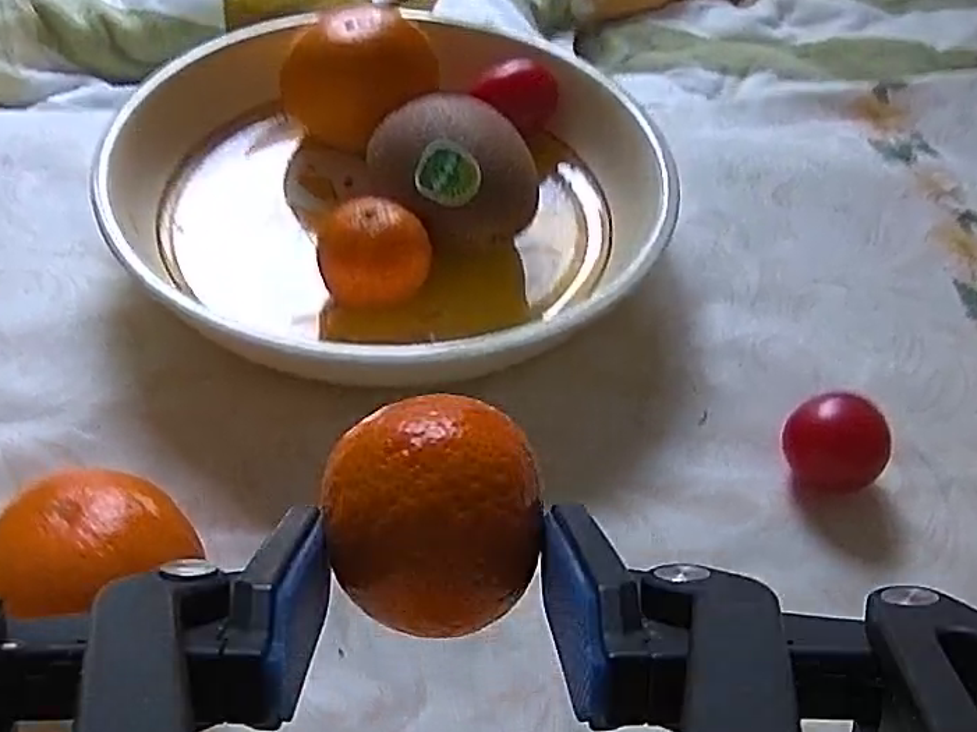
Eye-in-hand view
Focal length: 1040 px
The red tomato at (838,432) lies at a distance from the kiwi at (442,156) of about 150 millimeters.
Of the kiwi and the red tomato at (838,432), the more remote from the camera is the kiwi.
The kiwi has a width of 58 millimeters.
